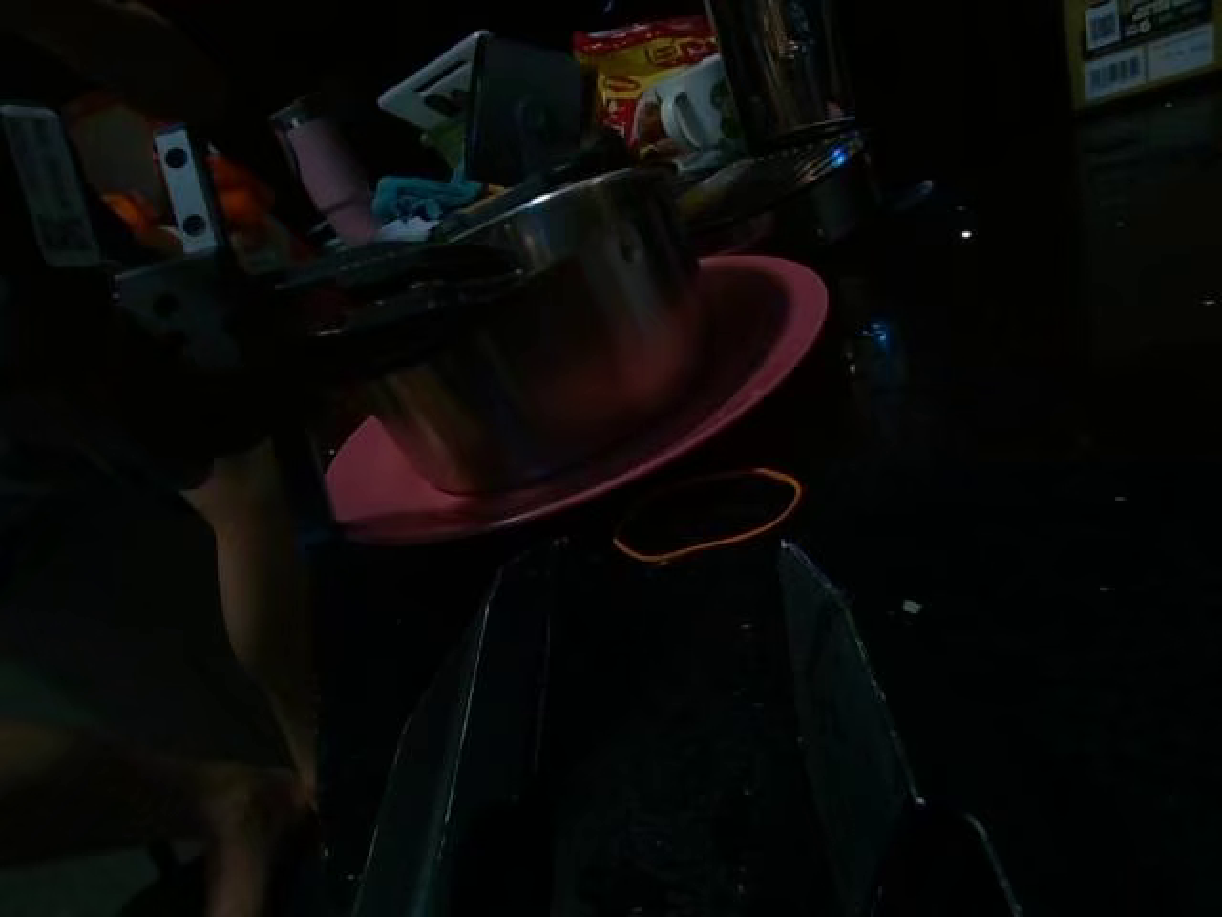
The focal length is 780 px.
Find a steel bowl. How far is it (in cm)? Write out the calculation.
Pixel: (587, 348)
Opposite edges: (381, 417), (695, 260)
Span in the image = √((695 - 381)² + (417 - 260)²) = 351 px
Real span ≈ 12.7 cm
Distance from the camera = focal length × real span / span in the image = 780 × 12.7 / 351 = 28.2 cm
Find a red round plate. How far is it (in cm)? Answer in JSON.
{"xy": [766, 304], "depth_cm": 31.1}
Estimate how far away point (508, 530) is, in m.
0.260
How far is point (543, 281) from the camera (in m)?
0.244
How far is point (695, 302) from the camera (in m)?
0.292
